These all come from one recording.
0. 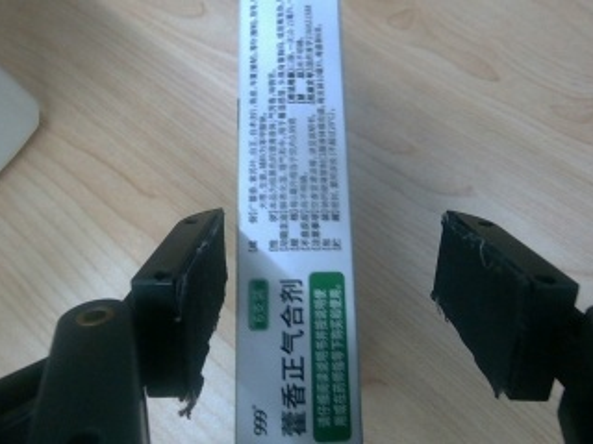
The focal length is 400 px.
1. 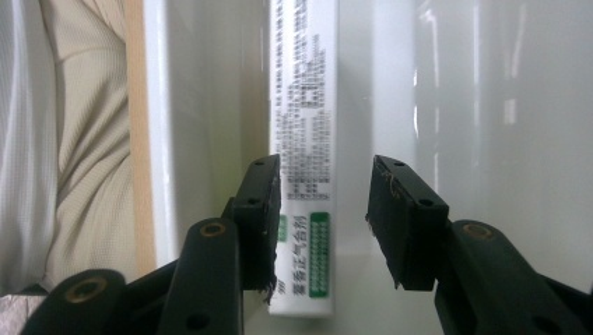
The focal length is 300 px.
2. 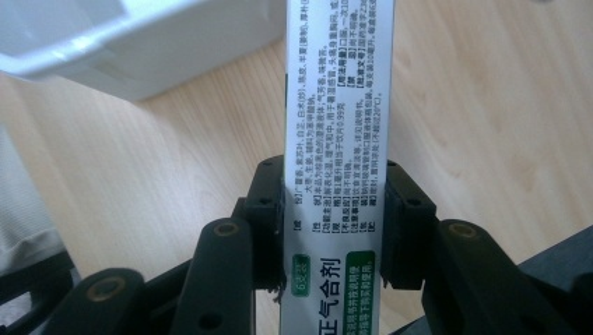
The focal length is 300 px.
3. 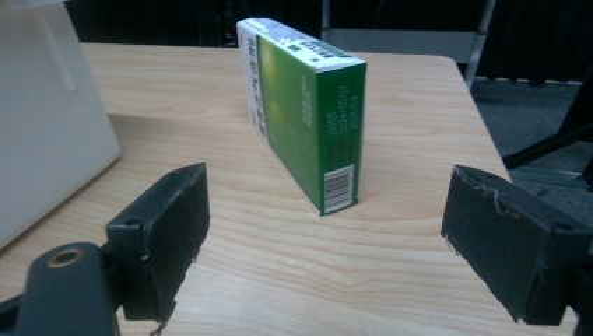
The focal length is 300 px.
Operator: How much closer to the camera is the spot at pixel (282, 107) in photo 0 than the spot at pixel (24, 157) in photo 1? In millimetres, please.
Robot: 135 millimetres.
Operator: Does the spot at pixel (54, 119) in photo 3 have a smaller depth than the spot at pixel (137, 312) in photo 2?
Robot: No.
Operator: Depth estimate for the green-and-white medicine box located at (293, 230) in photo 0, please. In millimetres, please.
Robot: 92 millimetres.
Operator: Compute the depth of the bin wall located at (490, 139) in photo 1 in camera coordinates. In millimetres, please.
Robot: 207 millimetres.
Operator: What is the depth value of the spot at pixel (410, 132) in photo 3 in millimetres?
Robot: 265 millimetres.
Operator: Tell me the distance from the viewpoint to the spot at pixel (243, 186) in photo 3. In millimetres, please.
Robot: 211 millimetres.
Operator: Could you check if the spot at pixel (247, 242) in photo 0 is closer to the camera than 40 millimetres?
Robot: No.
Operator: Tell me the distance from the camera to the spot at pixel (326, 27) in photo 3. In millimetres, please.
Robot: 1341 millimetres.
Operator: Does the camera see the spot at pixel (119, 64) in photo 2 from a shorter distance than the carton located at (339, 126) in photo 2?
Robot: No.
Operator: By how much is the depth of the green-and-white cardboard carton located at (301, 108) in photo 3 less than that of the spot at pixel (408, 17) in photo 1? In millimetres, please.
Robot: 47 millimetres.
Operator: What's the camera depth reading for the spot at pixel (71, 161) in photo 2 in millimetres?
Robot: 254 millimetres.
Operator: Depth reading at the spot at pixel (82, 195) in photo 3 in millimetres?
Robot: 208 millimetres.
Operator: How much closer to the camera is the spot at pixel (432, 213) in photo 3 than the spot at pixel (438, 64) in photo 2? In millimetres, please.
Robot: 101 millimetres.
